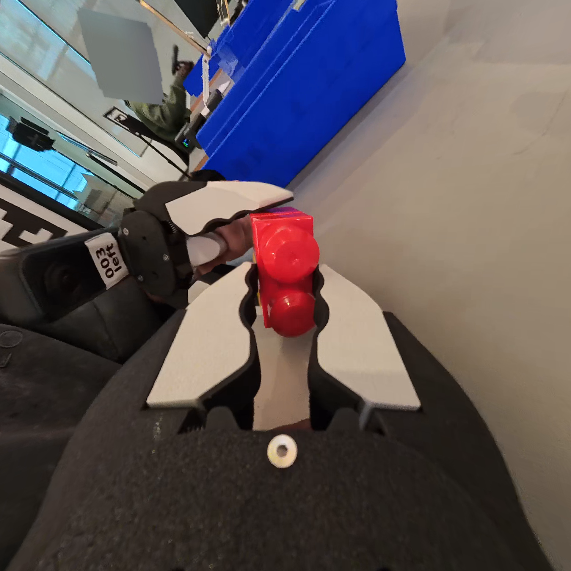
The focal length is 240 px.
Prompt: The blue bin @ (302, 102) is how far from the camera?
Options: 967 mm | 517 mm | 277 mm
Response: 277 mm

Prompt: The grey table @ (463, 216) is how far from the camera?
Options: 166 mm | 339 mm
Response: 166 mm

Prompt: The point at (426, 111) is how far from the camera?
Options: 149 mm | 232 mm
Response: 232 mm

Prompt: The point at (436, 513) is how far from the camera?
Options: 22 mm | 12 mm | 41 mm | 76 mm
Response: 41 mm

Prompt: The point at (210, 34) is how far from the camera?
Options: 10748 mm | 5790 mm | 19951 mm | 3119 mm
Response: 3119 mm

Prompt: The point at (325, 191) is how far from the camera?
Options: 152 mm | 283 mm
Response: 283 mm

